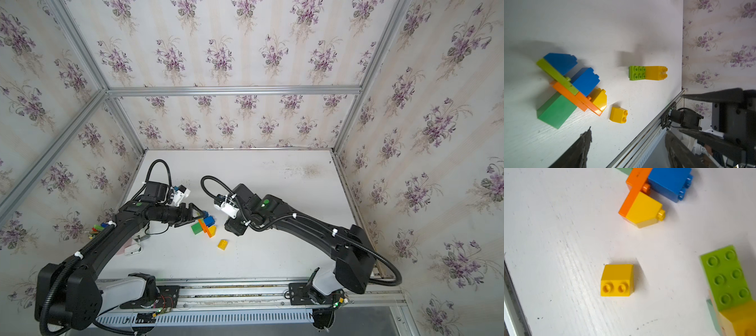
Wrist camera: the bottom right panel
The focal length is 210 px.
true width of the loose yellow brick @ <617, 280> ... 3.5 cm.
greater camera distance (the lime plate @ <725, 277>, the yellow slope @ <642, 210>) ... The yellow slope.
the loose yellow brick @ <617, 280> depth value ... 22.0 cm.
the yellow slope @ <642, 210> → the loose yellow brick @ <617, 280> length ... 7.5 cm.
